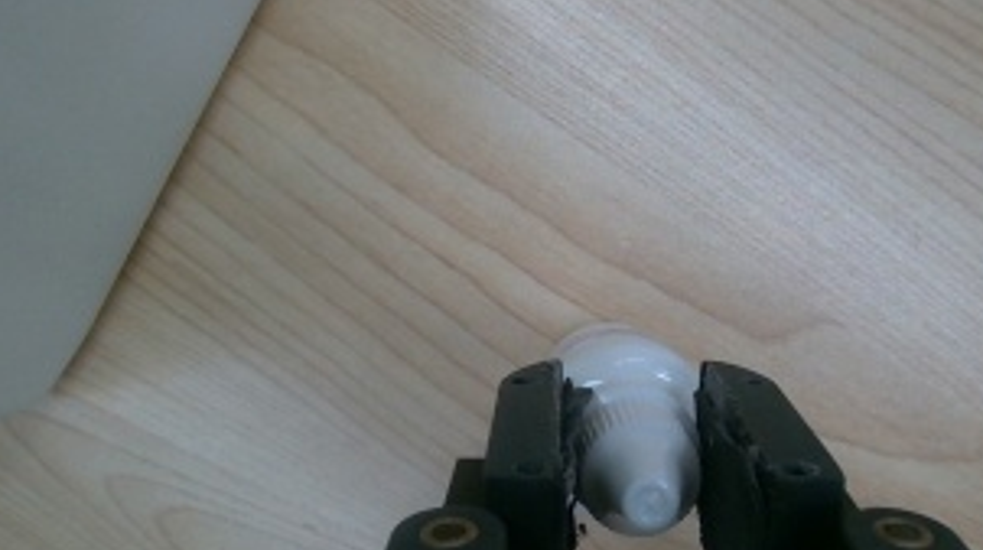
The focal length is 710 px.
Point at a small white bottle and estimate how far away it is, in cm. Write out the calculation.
Pixel: (633, 437)
Endpoints: (582, 437), (694, 417)
Apparent size = sqrt((694 - 582)**2 + (437 - 417)**2) = 114 px
True size ~ 1.6 cm
Depth = focal length * true size / apparent size = 710 * 1.6 / 114 = 10.0 cm
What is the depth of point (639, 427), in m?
0.094
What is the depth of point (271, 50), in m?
0.153
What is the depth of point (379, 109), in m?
0.155
